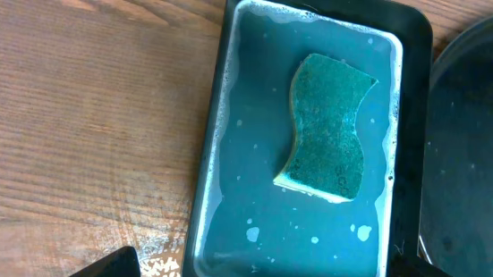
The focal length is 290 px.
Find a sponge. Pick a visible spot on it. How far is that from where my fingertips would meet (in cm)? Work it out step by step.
Where the fingertips would meet: pixel (261, 263), depth ≈ 9.5 cm
Sponge: pixel (322, 171), depth ≈ 24.1 cm
Forward = object depth - fingertip depth = 24.1 - 9.5 = 14.6 cm
Right of the fingertips ≈ 4.9 cm
Down from the fingertips ≈ -2.5 cm
Distance = sqrt(forward^2 + right^2 + down^2) = sqrt(14.6^2 + 4.9^2 + (-2.5)^2) = 15.6 cm
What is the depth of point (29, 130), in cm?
23.1
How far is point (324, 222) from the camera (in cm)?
26.0
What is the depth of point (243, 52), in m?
0.264
